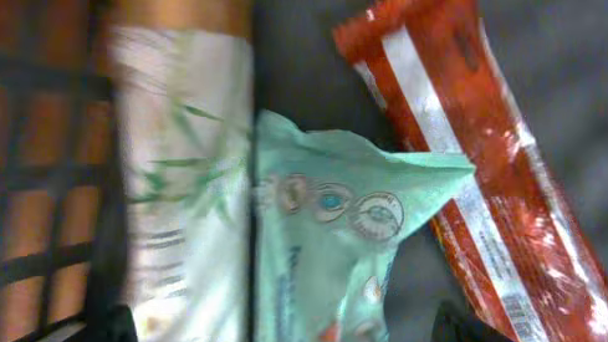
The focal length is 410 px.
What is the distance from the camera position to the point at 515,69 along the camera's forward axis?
15.3cm

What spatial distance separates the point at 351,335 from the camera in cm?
12.2

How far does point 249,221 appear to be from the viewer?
0.536 feet

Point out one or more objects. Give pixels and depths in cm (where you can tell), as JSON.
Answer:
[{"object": "white leaf-print pack", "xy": [187, 171], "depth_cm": 14.6}, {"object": "mint-green pack", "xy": [322, 256]}, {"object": "red wrapper", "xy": [499, 207], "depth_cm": 13.5}]

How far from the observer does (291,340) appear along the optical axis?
0.125 m

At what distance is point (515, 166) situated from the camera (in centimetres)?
13.4

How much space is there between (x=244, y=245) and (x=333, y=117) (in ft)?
0.211

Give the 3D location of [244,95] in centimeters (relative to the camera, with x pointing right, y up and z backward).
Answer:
(-2.4, 3.0, -16.1)

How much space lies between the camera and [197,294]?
0.148 m

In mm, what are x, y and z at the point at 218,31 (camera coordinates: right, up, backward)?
(-31, 51, -148)

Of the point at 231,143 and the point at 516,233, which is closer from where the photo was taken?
the point at 516,233

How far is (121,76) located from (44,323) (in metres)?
0.110

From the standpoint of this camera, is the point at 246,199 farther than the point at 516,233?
Yes

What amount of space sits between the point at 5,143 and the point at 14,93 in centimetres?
1.7

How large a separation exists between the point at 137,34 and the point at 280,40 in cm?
5.9

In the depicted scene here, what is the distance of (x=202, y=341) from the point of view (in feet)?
0.493

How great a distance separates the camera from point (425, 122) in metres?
0.141
